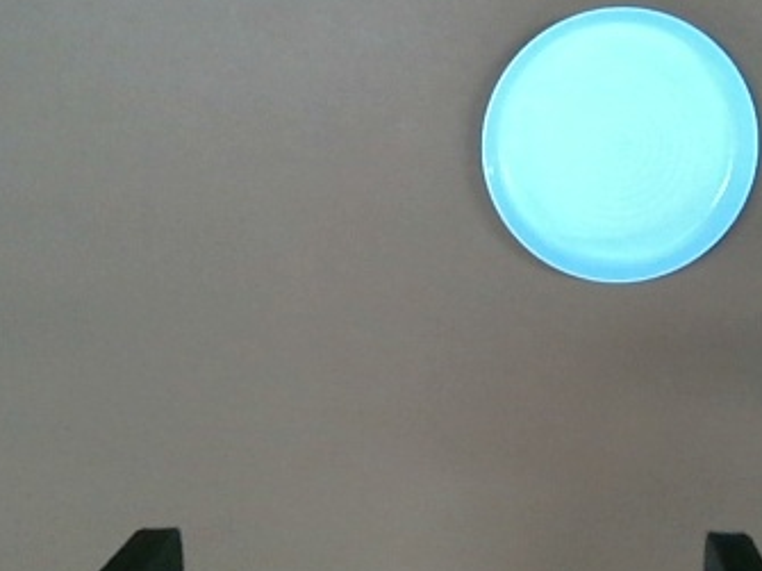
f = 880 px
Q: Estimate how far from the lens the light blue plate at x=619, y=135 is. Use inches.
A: 23.9 inches
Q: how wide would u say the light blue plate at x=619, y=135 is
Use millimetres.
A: 186 millimetres
